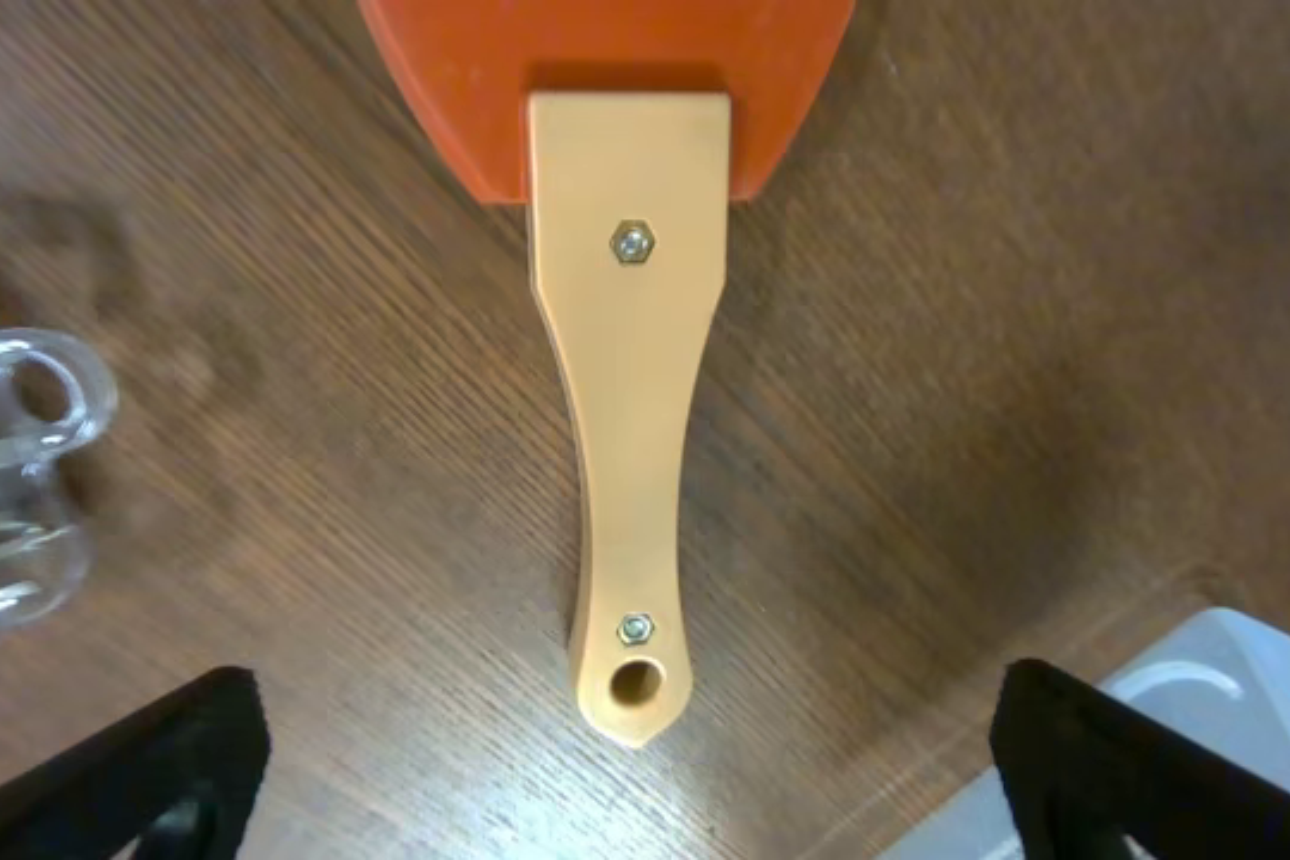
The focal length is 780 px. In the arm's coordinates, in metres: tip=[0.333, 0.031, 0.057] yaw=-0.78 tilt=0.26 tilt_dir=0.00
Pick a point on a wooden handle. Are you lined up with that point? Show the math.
Wooden handle: pixel (629, 146)
Going straight down, the gripper lands at: (573, 521)
Error right in the image ≈ 0.010 m
Error up in the image ≈ 0.070 m
Image right, in the arm's axes = (cos(yaw), sin(yaw)) = (cos(-0.78), sin(-0.78)) = (0.711, -0.703)
Image up, in the arm's axes = (-sin(yaw), cos(yaw)) = (0.703, 0.711)
Move = error right × image right + error up × image up = 0.010 × (0.711, -0.703) + 0.070 × (0.703, 0.711) = (0.056, 0.043) m
New position = tip + move = (0.333, 0.031) + (0.056, 0.043) = (0.389, 0.074) m
Length of the move = √(0.056² + 0.043²) = 0.071 m
Lined up (within 0.02 m)? 0.071 ≥ 0.02, so no
